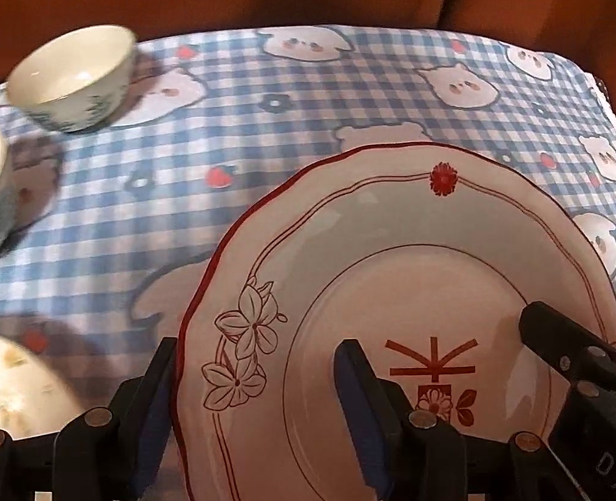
Pixel column 396, row 289 is more remote from the camera than pixel column 132, row 428 by 7cm.
Pixel column 369, row 253 lies at roughly 14cm from the camera.
Measured from the camera, pixel column 95, row 465 is 5cm away.
The camera's distance to pixel column 525, row 249 comes out to 14cm.
Along the camera's viewing axis, pixel column 367, row 353 is 13cm out.
In this image, the depth of pixel column 87, row 403 is roughly 19cm.
